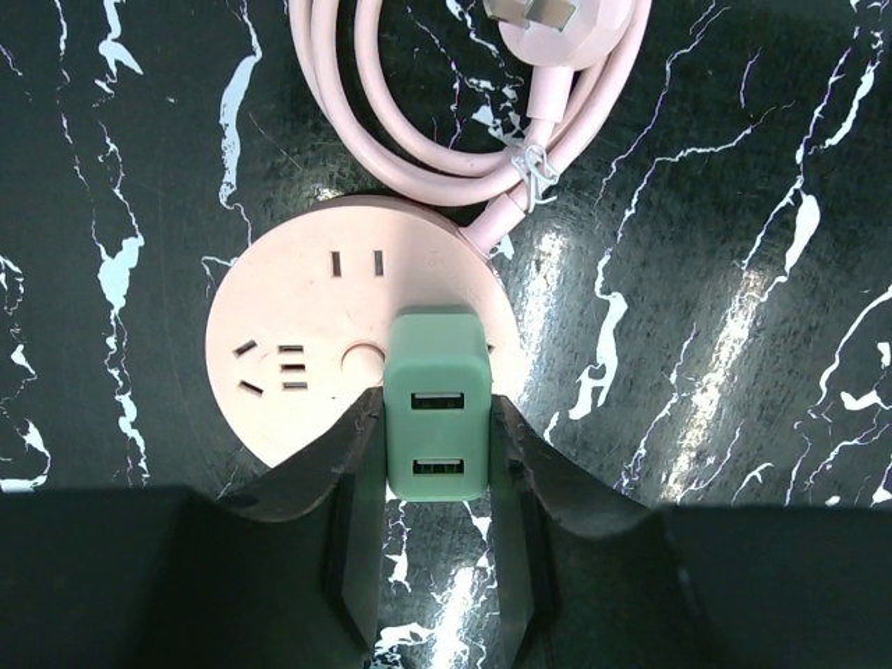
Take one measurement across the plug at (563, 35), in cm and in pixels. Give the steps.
Actual size ≈ 3.3 cm
Endpoints: (502, 35), (622, 35)
Apparent size = 622 − 502 = 120 px
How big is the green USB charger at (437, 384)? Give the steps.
Actual size ≈ 5.2 cm
Endpoints: (437, 310), (437, 501)
Apparent size = 501 − 310 = 191 px
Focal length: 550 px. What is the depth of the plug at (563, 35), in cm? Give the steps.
Depth = focal length × actual size ÷ apparent size = 550 × 3.3 ÷ 120 = 15.1 cm
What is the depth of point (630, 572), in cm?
3.5
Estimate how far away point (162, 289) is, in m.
0.19
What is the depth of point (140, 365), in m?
0.20
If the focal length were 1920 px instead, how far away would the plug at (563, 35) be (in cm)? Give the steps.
Depth = focal length × actual size ÷ apparent size = 1920 × 3.3 ÷ 120 = 52.8 cm
